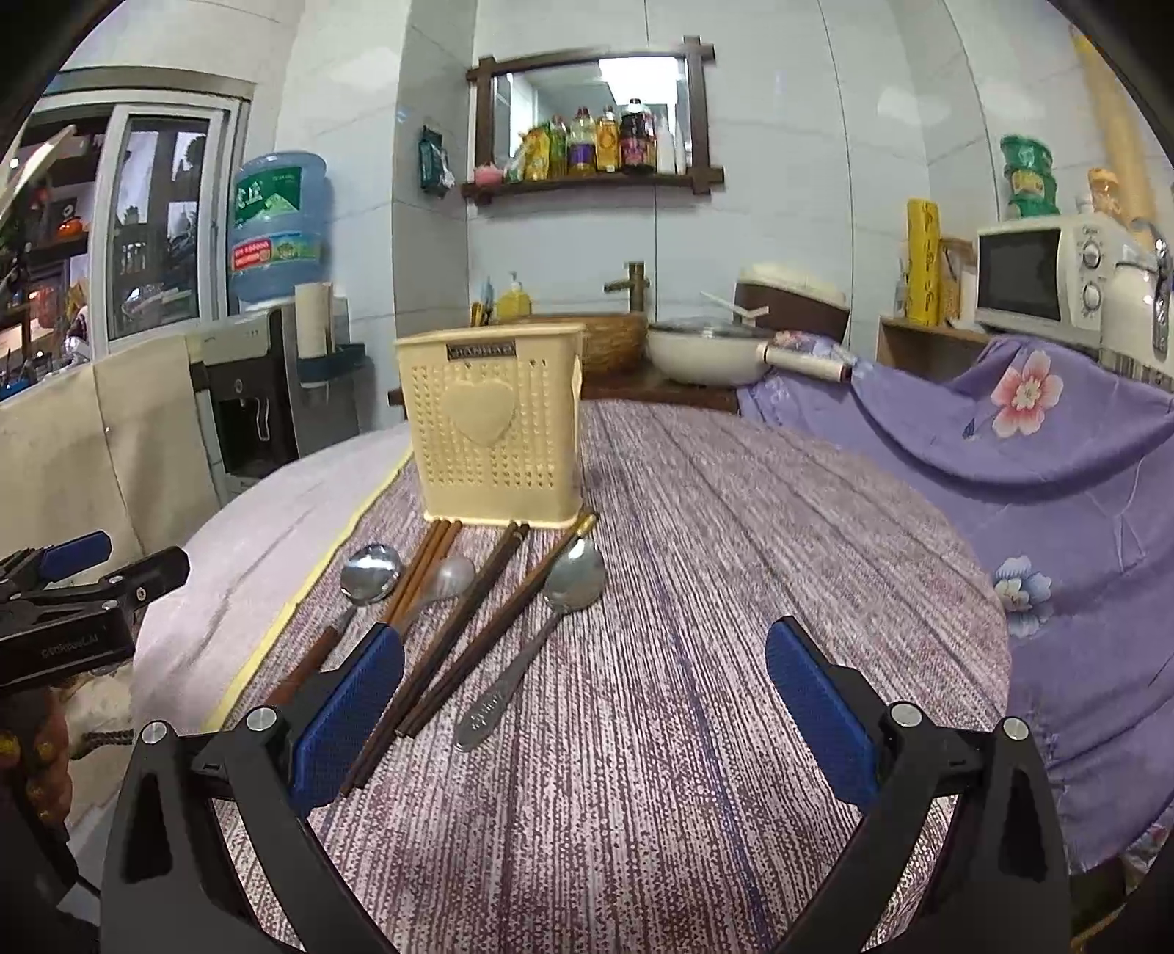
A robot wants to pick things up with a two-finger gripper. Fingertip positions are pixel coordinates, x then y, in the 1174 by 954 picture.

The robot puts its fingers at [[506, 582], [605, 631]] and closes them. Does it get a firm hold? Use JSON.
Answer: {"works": false, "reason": "slips"}

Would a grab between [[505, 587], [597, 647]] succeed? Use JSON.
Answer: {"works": false, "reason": "misses"}

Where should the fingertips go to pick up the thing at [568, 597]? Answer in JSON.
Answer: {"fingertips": [[542, 566], [627, 600]]}

